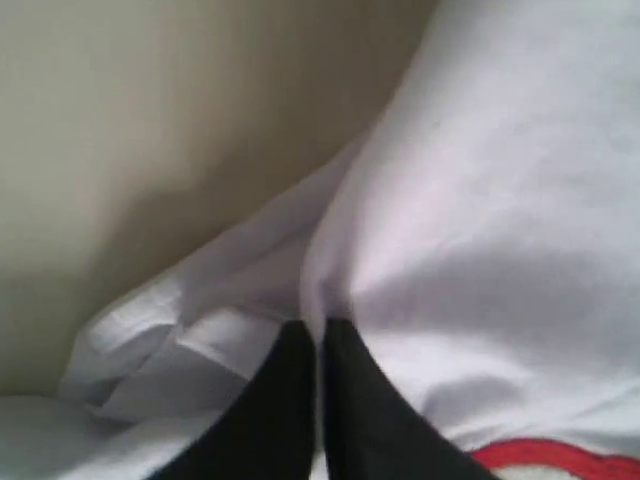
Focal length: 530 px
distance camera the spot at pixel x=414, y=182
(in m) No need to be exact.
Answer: ~0.12 m
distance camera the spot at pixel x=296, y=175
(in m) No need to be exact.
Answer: ~0.14 m
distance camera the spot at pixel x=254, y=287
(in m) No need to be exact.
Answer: ~0.14 m
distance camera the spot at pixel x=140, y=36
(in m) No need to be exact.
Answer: ~0.12 m
